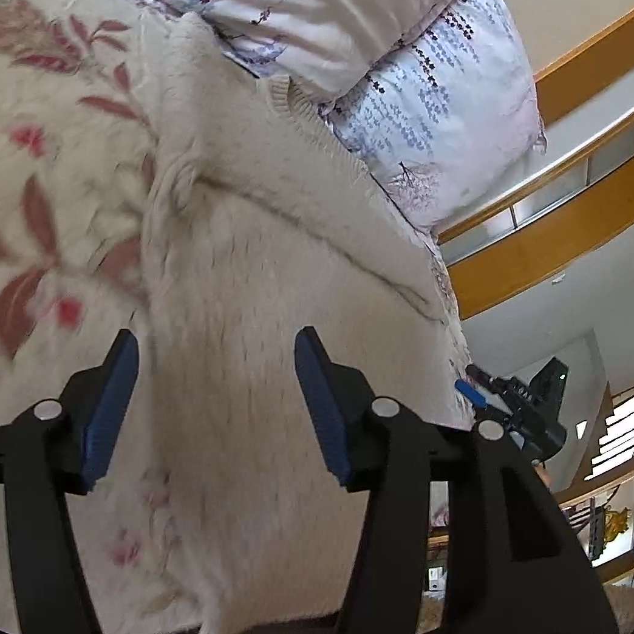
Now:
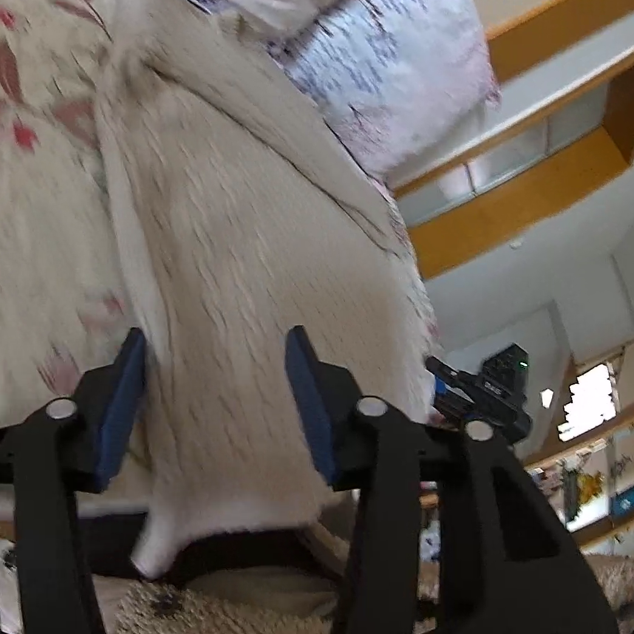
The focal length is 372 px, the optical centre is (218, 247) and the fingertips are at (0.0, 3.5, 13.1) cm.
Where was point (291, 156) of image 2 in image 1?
[344, 247]
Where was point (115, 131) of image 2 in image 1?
[166, 288]
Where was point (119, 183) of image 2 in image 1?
[174, 357]
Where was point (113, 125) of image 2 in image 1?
[164, 280]
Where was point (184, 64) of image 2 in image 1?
[235, 165]
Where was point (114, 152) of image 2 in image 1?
[164, 318]
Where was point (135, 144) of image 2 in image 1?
[187, 297]
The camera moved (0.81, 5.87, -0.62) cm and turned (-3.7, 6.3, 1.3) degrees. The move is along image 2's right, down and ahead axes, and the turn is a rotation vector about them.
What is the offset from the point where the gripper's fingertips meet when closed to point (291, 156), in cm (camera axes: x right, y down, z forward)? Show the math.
Match in image 1: (344, 247)
Lens distortion: small
Without the rotation = (344, 247) rotated by (3.7, -6.3, -1.3) degrees = (300, 221)
Disparity in y = 221 − 156 = 65 px
Pixels from centre = 221 − 247 = -26 px
Depth = (focal length × move down − pixels from centre × move ahead) ÷ disparity = (372 × 5.87 − (-26) × (-0.62)) ÷ 65 = (2183.64 − 16.12) ÷ 65 = 2167.52 ÷ 65 = 33.3 cm
Right of the camera ≈ 6.7 cm
Down from the camera ≈ -8.4 cm
From the fingertips = (right, down, depth) − fingertips = (6.7, -8.4, 33.3) − (0.0, 3.5, 13.1) = (6.7, -11.9, 20.2) cm
Between the fingers? no
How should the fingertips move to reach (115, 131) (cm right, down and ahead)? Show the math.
Match in image 1: (166, 288)
Lens distortion: small
Without the rotation = (166, 288) rotated by (3.7, -6.3, -1.3) degrees = (125, 266)
Disparity in y = 266 − 131 = 135 px
Pixels from centre = 266 − 247 = 19 px
Depth = (focal length × move down − pixels from centre × move ahead) ÷ disparity = (372 × 5.87 − 19 × (-0.62)) ÷ 135 = (2183.64 − (-11.78)) ÷ 135 = 2195.42 ÷ 135 = 16.3 cm
Right of the camera ≈ -4.8 cm
Down from the camera ≈ -5.4 cm
From the fingertips = (right, down, depth) − fingertips = (-4.8, -5.4, 16.3) − (0.0, 3.5, 13.1) = (-4.8, -8.9, 3.2) cm
Between the fingers? no
